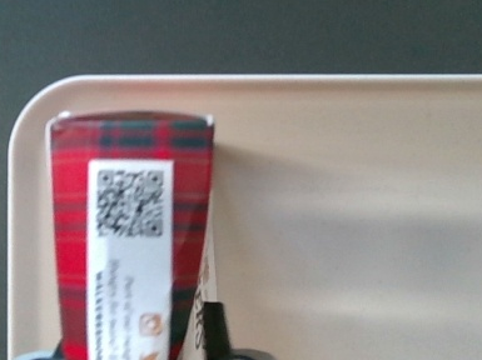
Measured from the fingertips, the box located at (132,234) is 6.3cm away.
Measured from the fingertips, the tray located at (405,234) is 12.3cm away.
